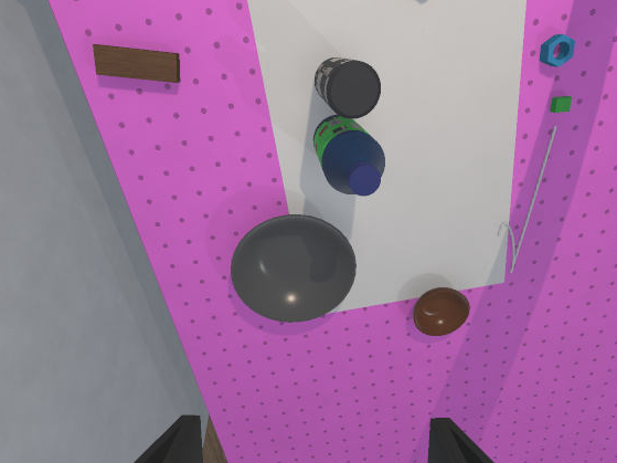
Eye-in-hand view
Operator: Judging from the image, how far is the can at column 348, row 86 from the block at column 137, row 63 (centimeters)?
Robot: About 25.7 centimeters.
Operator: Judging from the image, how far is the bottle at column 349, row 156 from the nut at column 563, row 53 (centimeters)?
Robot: About 33.5 centimeters.
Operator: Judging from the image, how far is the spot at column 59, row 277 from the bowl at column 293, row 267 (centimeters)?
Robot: About 42.8 centimeters.
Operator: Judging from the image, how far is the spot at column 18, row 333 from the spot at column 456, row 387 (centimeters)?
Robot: About 75.1 centimeters.
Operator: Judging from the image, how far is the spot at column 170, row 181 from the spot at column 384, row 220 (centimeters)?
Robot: About 31.2 centimeters.
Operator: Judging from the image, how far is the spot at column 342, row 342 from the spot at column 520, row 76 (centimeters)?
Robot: About 48.1 centimeters.
